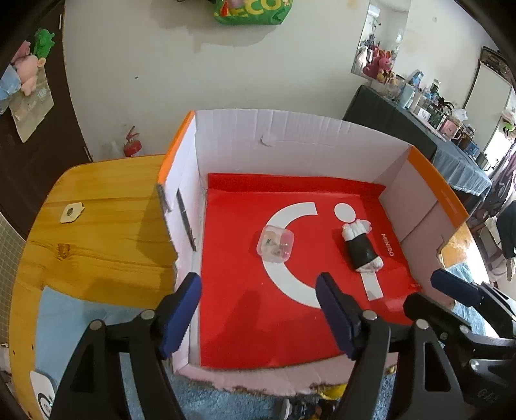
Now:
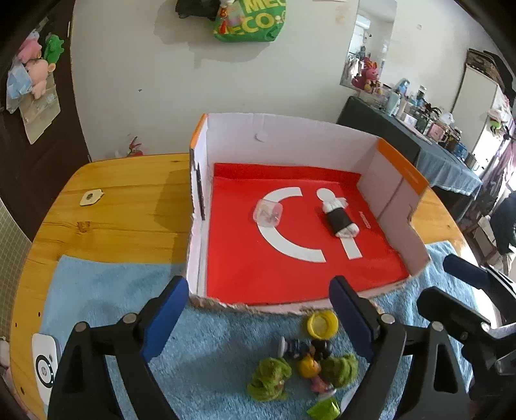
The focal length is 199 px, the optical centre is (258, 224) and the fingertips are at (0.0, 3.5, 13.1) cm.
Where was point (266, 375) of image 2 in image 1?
out of view
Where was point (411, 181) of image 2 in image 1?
[447, 208]
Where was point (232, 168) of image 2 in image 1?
[231, 179]
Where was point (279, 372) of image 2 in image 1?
out of view
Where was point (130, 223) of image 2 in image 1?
[111, 250]
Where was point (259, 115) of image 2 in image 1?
[265, 111]
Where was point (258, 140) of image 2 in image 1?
[264, 145]
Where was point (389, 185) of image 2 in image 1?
[419, 206]
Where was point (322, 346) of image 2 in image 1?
[330, 410]
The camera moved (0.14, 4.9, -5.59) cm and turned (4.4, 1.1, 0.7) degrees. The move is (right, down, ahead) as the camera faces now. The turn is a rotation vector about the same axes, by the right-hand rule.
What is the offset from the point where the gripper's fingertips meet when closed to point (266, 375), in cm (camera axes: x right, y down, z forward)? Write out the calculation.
Match in image 1: out of view, so can't triangulate
Estimated depth ≈ 12.0 cm
Right of the camera ≈ 0.6 cm
Down from the camera ≈ 11.6 cm
From the fingertips = (right, down, depth) − fingertips = (0.6, 11.6, 12.0) − (0.0, 3.5, 13.1) = (0.6, 8.1, -1.1) cm
If I closed now, would that point be between the fingertips? no
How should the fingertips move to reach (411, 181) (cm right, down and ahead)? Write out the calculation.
Match in image 1: (447, 208)
Lens distortion: too large to triangulate
Estimated depth ≈ 20.7 cm
Right of the camera ≈ 20.8 cm
Down from the camera ≈ -5.8 cm
From the fingertips = (right, down, depth) − fingertips = (20.8, -5.8, 20.7) − (0.0, 3.5, 13.1) = (20.8, -9.3, 7.6) cm
If I closed now, would that point be between the fingertips? no
